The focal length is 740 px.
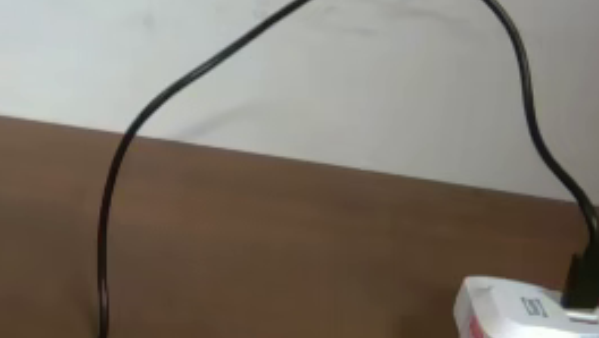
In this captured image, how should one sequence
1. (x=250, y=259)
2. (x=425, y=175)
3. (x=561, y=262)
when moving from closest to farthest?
(x=250, y=259)
(x=561, y=262)
(x=425, y=175)

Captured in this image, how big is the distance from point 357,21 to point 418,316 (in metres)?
0.24

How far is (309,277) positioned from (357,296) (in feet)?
0.10

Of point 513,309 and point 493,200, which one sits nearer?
point 513,309

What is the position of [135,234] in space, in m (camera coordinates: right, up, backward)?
(-0.108, -0.043, -0.476)

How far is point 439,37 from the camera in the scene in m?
0.60

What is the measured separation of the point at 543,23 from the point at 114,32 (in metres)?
0.32

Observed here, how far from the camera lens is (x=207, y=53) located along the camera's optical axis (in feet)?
1.95

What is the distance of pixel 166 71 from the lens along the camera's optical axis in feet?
1.97

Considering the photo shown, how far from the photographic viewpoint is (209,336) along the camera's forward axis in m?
0.40

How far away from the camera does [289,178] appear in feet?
1.99

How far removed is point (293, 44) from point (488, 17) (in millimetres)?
143

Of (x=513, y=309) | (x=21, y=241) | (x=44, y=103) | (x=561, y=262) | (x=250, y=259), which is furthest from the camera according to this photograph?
(x=44, y=103)

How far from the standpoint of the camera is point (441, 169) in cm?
64.8

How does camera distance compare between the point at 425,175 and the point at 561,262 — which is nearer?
the point at 561,262

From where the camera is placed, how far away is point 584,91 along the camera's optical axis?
62.5 cm

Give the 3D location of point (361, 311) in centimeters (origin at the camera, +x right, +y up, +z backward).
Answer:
(3.5, -8.5, -45.1)

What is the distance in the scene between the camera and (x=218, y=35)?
0.59m

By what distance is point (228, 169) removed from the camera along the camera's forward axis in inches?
23.50

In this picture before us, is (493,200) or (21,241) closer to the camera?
(21,241)

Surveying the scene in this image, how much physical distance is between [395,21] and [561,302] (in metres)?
0.28

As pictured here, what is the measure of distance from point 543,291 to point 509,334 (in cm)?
3.8

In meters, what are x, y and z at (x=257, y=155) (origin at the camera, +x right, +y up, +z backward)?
(-0.037, 0.011, -0.631)
